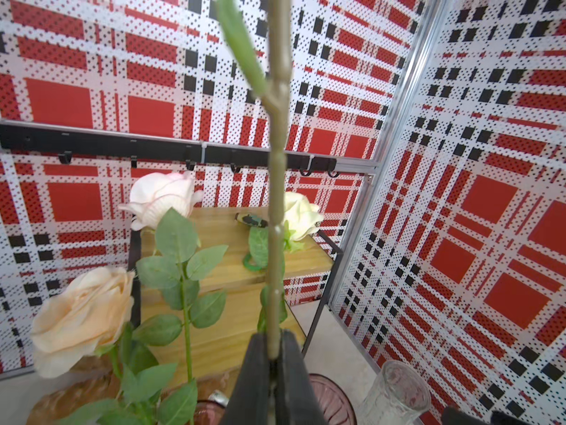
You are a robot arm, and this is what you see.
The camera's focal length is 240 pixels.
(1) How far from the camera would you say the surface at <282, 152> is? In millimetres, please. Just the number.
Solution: 61
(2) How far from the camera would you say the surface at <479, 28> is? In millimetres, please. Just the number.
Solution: 498
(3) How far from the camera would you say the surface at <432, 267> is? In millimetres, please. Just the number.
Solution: 586
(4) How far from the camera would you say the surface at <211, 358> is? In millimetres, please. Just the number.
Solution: 389
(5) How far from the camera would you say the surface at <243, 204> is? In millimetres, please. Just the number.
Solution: 558
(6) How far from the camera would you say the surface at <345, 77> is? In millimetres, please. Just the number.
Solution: 524
